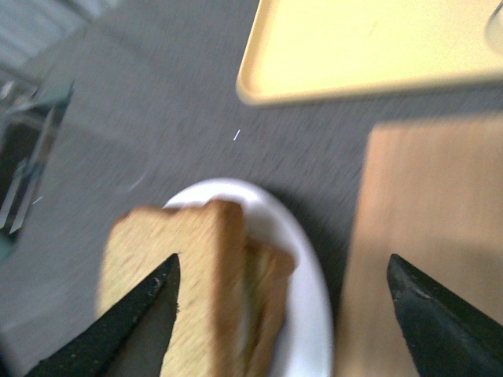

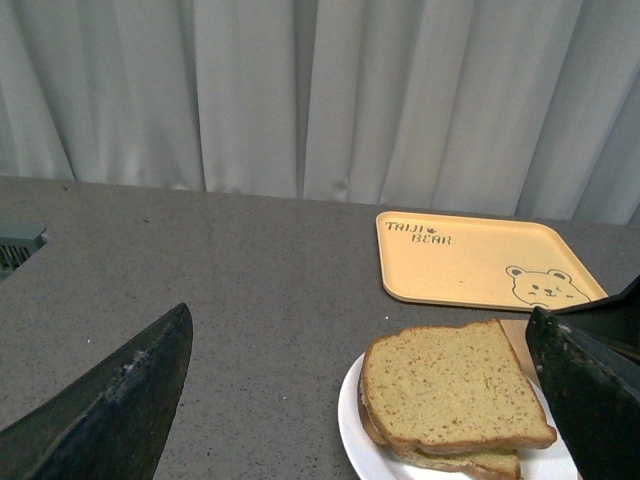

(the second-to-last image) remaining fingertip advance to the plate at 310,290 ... 4.8 centimetres
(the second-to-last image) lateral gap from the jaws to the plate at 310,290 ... 2.4 centimetres to the right
